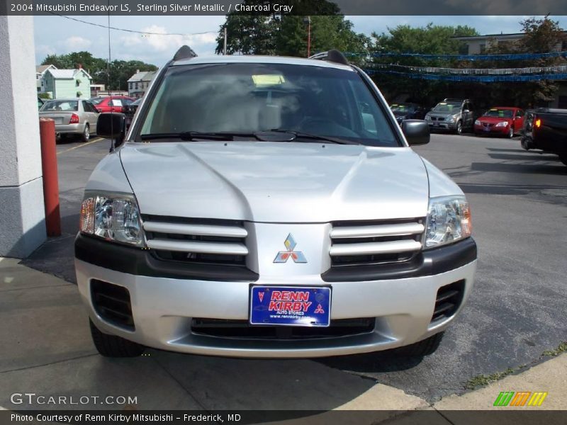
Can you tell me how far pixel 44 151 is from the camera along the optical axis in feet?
18.4

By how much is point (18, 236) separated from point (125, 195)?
2943 millimetres

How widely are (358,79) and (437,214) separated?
5.81 feet

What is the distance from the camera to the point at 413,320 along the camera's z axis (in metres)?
2.50

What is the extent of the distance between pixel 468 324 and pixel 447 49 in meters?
43.8

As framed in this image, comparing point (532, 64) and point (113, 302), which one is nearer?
point (113, 302)

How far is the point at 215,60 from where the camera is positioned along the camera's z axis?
13.4ft

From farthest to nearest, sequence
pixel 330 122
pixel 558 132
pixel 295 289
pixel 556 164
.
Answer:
pixel 556 164
pixel 558 132
pixel 330 122
pixel 295 289

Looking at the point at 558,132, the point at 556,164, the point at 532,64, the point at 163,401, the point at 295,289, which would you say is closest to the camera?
the point at 295,289

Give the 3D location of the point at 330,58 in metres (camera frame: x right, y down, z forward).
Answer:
(0.39, -1.28, 4.57)

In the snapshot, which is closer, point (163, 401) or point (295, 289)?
point (295, 289)

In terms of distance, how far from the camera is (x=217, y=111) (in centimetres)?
360

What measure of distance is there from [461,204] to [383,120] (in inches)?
45.6

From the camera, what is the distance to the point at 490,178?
11.4 meters

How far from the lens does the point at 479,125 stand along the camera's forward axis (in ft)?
81.8

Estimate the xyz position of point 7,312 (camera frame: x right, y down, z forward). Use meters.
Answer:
(-1.89, 0.68, 3.77)

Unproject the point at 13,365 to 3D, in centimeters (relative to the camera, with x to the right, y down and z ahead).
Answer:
(-150, 85, 305)

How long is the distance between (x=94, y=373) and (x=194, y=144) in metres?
1.38

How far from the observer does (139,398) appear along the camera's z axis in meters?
2.75

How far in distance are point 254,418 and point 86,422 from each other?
2.58ft

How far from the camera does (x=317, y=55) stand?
4918mm

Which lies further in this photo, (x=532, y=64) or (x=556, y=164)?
(x=532, y=64)

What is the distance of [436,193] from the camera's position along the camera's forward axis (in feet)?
8.89
